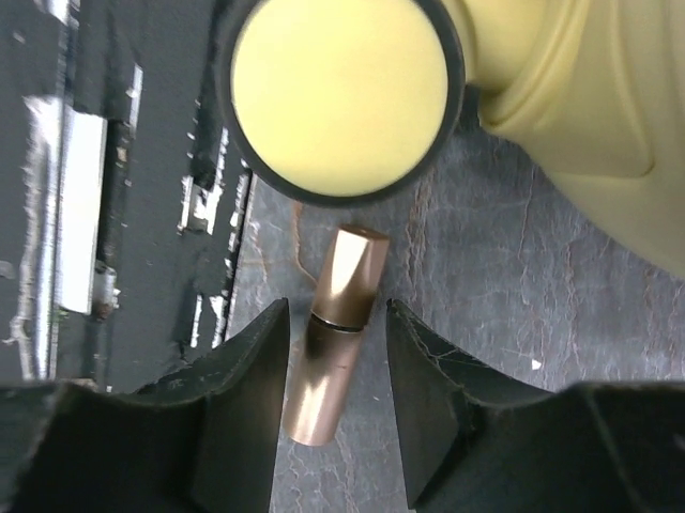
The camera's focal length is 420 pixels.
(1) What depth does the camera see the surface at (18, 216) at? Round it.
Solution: 5 in
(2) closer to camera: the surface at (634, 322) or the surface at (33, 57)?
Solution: The surface at (33, 57)
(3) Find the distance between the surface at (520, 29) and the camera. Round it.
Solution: 3 in
